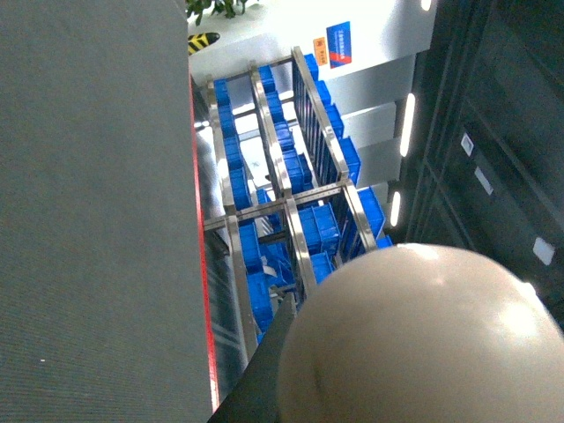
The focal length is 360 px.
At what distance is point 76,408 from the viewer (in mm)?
266

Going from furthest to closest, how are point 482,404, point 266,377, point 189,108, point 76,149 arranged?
1. point 189,108
2. point 76,149
3. point 266,377
4. point 482,404

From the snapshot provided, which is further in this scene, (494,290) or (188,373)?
(188,373)

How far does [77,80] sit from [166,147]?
24.0cm

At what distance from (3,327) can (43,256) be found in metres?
0.064

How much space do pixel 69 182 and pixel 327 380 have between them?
0.346m

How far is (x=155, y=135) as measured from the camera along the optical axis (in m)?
0.600

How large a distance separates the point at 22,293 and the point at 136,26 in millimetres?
587

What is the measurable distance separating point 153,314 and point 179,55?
2.437ft

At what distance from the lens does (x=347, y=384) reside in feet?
0.230

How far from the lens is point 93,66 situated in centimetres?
45.0

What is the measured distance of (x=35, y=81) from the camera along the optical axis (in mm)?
328

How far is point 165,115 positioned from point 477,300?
707mm

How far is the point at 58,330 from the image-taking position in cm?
27.0

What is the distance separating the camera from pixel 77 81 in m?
0.401

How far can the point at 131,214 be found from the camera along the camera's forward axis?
440 mm

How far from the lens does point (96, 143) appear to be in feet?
1.323

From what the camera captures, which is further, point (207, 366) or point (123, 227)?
point (207, 366)

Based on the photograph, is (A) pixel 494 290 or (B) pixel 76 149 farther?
(B) pixel 76 149

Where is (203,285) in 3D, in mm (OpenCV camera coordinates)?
(-152, 115, 627)

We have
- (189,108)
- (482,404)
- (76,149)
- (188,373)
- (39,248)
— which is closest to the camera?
(482,404)

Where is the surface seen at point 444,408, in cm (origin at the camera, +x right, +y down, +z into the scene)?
(2.8, 3.4, 6.3)

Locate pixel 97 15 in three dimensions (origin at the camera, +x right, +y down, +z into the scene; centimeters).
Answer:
(-27.3, -29.2, 50.1)
